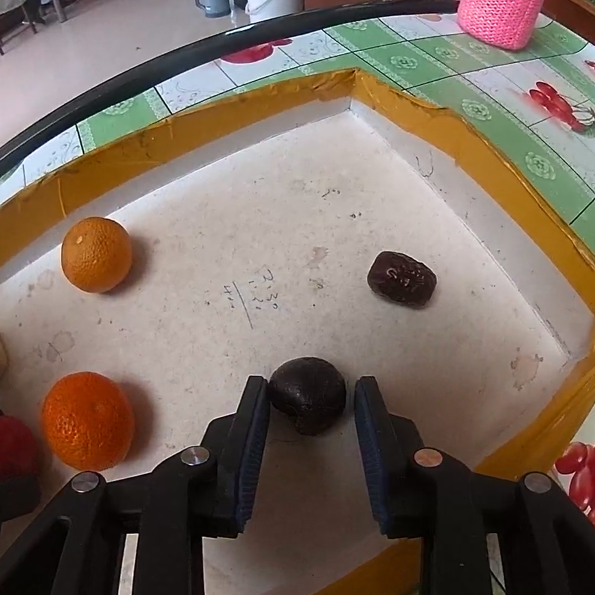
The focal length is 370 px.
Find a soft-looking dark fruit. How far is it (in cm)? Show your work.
Position in the image: (306, 388)
Endpoints: (281, 364), (336, 419)
Span in pixels = √((336 − 281)² + (419 − 364)²) = 78 px
Physical span ≈ 2.6 cm
Distance = focal length × physical span / span in pixels = 370 × 2.6 / 78 = 12.3 cm
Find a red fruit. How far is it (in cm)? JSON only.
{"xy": [573, 458], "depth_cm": 11.8}
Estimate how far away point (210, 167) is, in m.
0.174
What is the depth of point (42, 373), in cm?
12.9
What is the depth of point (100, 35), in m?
1.733
